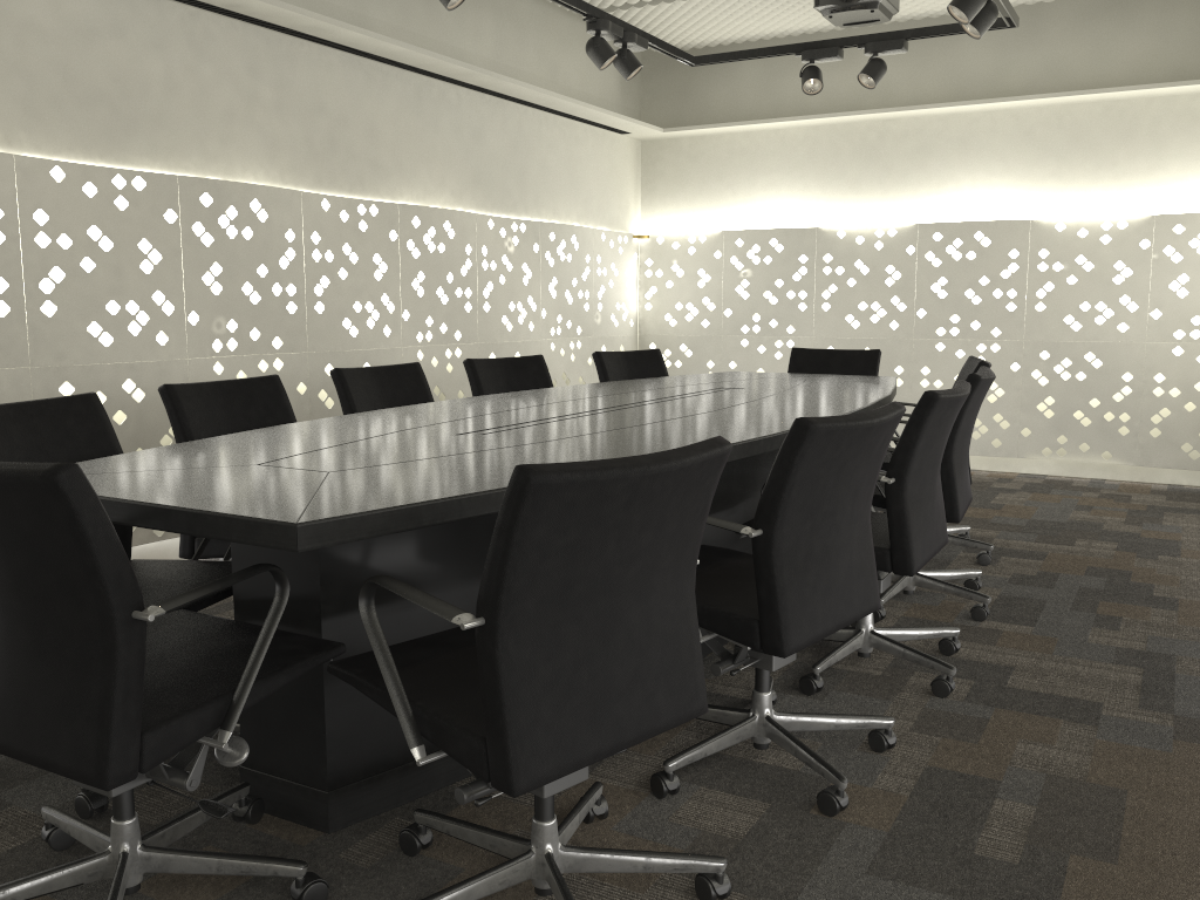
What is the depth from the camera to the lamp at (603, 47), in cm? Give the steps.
Edges: (603, 18), (602, 71)
Physical span across the view ≈ 20.7 cm
Span in pixels = √((603 − 602)² + (71 − 18)²) = 53 px
Focal length ≈ 1040 px
Depth = focal length × physical span ÷ span in pixels = 1040 × 20.7 ÷ 53 = 406.2 cm
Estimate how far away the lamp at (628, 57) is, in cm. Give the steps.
Edges: (639, 36), (624, 78)
Physical span across the view ≈ 18.5 cm
Span in pixels = √((639 − 624)² + (78 − 36)²) = 45 px
Depth = focal length × physical span ÷ span in pixels = 1040 × 18.5 ÷ 45 = 427.6 cm
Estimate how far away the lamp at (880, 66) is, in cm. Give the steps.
Edges: (904, 38), (862, 86)
Physical span across the view ≈ 27.3 cm
Span in pixels = √((904 − 862)² + (86 − 38)²) = 64 px
Depth = focal length × physical span ÷ span in pixels = 1040 × 27.3 ÷ 64 = 443.6 cm
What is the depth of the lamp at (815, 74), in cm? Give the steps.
Edges: (817, 48), (817, 94)
Physical span across the view ≈ 20.1 cm
Span in pixels = 94 − 48 = 46 px
Depth = focal length × physical span ÷ span in pixels = 1040 × 20.1 ÷ 46 = 454.4 cm
